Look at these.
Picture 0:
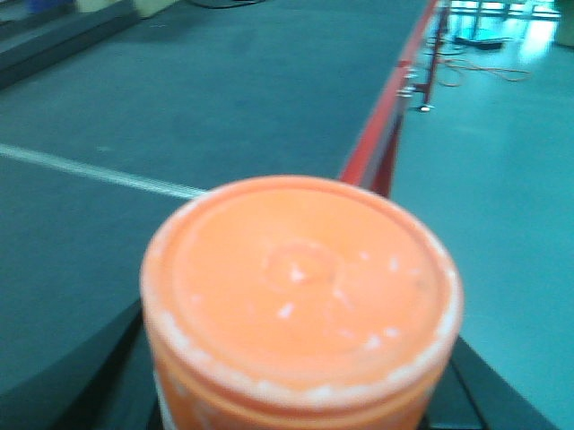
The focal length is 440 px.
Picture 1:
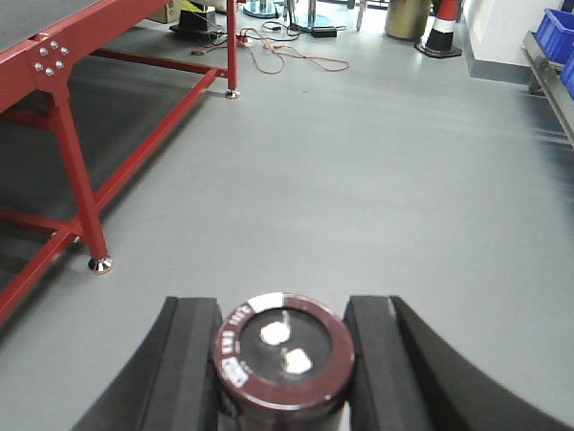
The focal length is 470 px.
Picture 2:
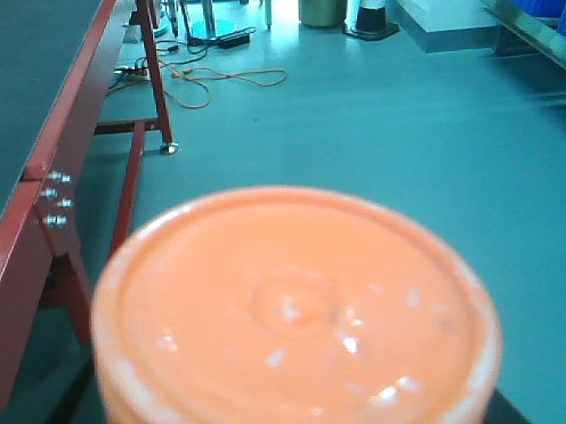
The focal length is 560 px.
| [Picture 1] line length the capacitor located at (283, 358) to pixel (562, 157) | 2522 millimetres |
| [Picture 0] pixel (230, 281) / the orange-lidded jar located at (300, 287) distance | 13 millimetres |
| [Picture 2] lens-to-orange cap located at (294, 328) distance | 78 millimetres |
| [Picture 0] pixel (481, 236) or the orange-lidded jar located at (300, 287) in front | the orange-lidded jar located at (300, 287) |
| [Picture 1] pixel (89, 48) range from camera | 1242 millimetres |
